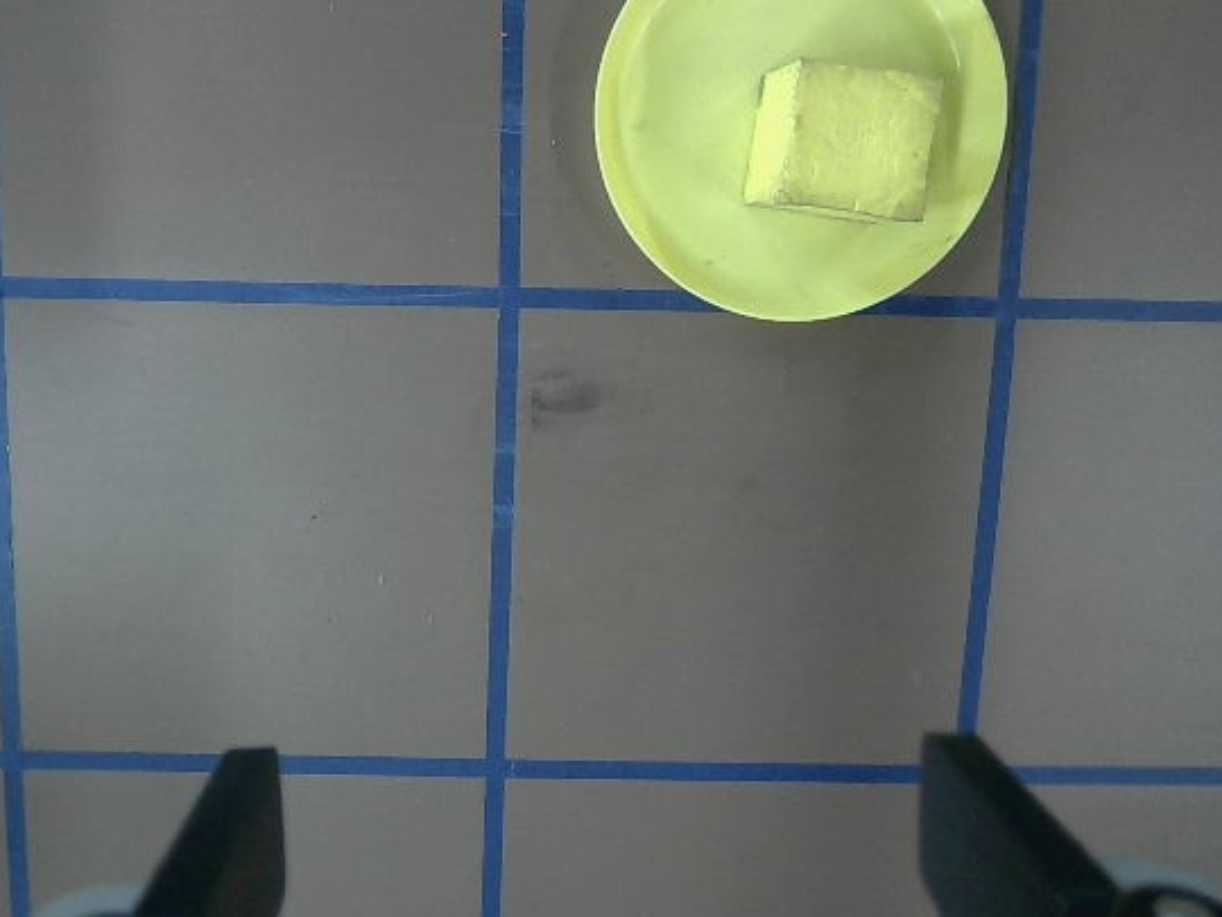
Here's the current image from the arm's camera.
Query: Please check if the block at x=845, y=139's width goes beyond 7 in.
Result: No
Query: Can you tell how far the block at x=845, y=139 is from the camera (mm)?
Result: Its depth is about 426 mm.
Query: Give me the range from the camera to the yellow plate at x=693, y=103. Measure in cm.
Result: That's 48.1 cm.
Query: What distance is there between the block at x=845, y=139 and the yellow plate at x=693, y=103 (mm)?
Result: About 82 mm, straight-line.
